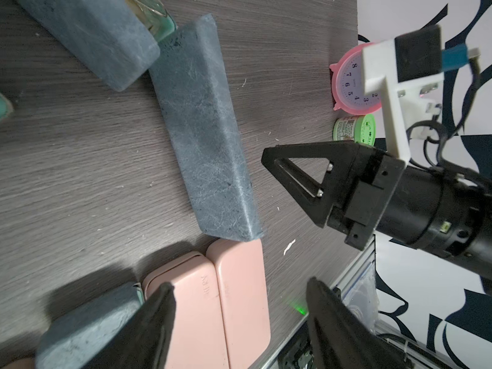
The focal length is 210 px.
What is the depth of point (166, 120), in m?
0.187
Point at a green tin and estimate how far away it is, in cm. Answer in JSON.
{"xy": [355, 128], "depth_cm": 36.9}
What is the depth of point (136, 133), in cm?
18.7
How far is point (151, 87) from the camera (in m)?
0.192
